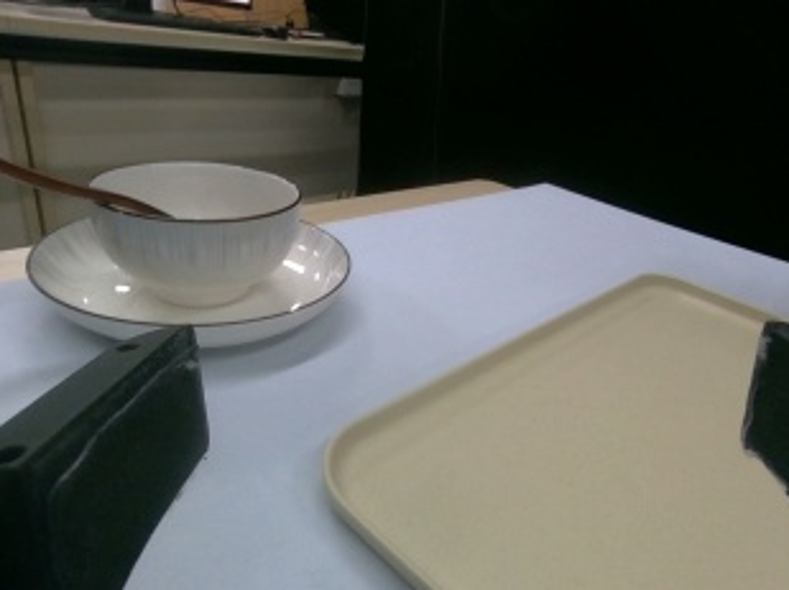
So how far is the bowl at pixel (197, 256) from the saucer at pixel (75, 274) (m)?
Approx. 0.101 m.
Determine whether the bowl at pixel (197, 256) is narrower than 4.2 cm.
Nope.
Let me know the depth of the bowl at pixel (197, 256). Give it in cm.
Approx. 28.1 cm.
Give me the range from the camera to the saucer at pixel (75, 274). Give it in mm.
Approx. 325 mm.
